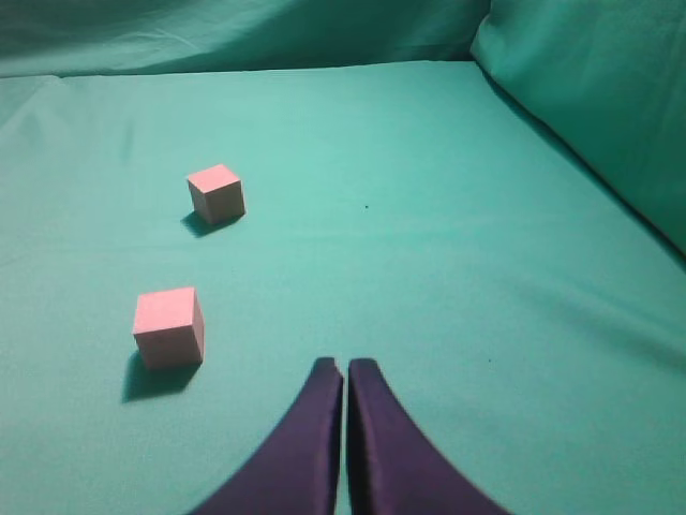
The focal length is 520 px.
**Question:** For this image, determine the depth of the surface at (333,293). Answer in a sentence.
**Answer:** The z-distance from the camera to the surface at (333,293) is 33.7 cm.

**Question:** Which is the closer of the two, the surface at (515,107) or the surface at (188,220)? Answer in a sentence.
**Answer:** Between the surface at (515,107) and the surface at (188,220), the one closer to the camera is the surface at (188,220).

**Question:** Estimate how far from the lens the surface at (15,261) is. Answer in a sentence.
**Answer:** The depth at the surface at (15,261) is 37.5 cm.

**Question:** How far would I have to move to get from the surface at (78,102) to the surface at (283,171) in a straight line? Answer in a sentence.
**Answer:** The Euclidean distance from the surface at (78,102) to the surface at (283,171) measures 30.2 cm.

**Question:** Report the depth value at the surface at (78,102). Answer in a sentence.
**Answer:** By my estimate, the surface at (78,102) is 60.6 cm from the camera.

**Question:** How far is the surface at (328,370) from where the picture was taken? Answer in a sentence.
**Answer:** The surface at (328,370) sits 10.6 cm from the camera.

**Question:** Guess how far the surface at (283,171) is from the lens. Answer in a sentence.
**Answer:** The estimated depth of the surface at (283,171) from the camera is 46.5 cm.

